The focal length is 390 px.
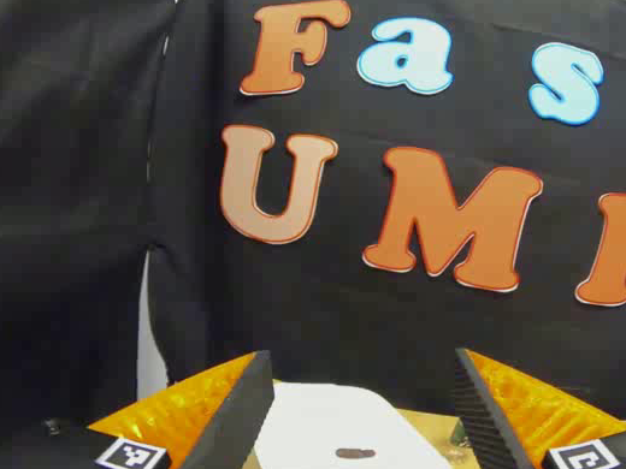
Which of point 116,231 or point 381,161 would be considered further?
point 116,231

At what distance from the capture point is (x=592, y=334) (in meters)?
0.720

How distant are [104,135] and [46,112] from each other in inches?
8.19

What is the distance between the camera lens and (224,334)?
1081 mm

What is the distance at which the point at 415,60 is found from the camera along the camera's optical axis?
820 millimetres

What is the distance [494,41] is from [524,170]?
1.247 feet

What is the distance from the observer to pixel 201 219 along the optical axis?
1.079 m

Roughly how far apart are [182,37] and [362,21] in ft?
1.878

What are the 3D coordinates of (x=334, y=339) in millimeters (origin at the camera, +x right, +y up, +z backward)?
(47, -298, -923)

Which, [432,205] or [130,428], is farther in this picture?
[432,205]

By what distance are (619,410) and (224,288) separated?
1179mm

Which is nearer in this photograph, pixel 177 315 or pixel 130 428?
pixel 130 428

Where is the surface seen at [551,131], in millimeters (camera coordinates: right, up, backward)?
(547, 262, -730)

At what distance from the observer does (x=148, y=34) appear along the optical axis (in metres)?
0.918

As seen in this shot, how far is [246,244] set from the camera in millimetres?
986

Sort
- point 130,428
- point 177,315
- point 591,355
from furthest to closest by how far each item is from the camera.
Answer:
point 177,315 → point 591,355 → point 130,428

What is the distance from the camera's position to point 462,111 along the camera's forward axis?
2.605 ft

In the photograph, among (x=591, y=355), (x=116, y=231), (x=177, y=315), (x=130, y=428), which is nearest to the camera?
(x=130, y=428)

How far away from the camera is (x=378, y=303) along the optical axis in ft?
2.889

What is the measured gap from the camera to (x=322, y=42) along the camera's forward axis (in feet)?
2.918

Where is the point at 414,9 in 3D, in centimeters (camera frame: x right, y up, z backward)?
(25.0, 66.3, -81.1)

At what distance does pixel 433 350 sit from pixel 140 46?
1.211 meters

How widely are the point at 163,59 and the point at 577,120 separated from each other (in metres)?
1.182
